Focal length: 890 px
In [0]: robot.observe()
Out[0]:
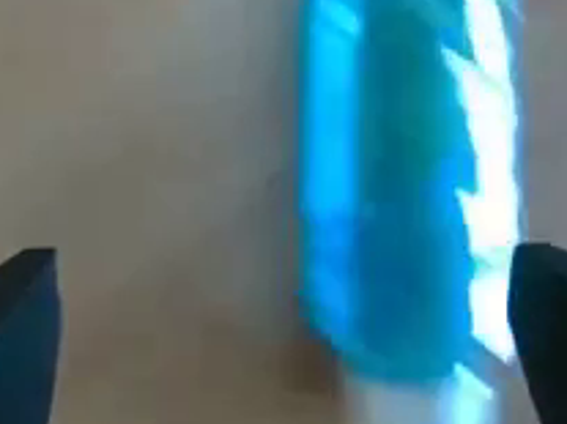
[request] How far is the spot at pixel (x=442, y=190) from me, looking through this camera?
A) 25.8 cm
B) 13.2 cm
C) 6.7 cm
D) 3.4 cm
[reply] B
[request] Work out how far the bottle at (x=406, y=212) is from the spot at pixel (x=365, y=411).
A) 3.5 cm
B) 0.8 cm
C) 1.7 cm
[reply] A
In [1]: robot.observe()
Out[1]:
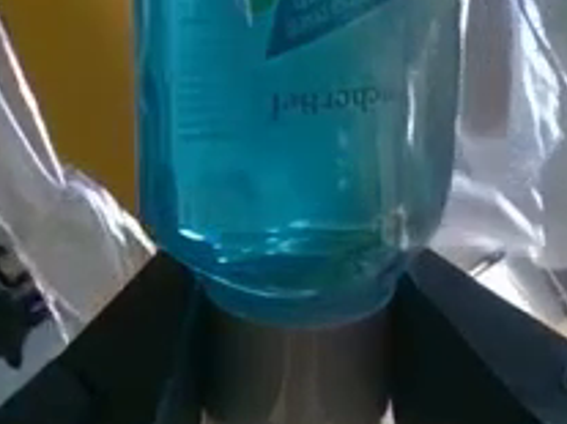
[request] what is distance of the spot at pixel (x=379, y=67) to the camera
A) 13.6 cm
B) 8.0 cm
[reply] B
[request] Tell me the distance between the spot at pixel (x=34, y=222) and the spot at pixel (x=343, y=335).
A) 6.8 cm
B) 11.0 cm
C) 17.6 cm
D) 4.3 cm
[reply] A
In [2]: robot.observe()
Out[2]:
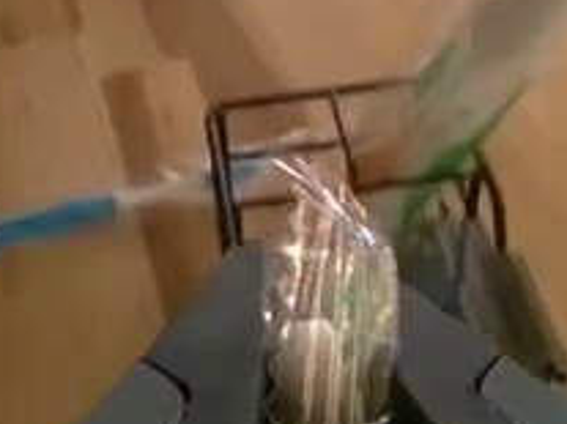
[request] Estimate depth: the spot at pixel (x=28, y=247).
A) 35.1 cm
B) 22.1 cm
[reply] A
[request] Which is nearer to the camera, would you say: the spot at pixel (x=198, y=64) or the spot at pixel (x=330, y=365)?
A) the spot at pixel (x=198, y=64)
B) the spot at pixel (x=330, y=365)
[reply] B
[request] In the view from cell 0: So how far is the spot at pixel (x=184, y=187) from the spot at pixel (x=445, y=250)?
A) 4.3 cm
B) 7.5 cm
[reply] A
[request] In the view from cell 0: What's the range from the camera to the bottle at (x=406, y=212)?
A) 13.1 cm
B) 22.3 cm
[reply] A
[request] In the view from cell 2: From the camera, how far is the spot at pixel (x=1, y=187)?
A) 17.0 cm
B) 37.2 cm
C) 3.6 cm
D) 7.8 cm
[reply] B
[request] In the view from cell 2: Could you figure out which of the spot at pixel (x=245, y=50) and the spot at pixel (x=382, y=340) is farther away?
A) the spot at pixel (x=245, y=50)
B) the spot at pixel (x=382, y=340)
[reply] A
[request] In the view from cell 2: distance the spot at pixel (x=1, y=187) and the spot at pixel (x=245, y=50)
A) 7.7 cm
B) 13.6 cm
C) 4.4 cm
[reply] B
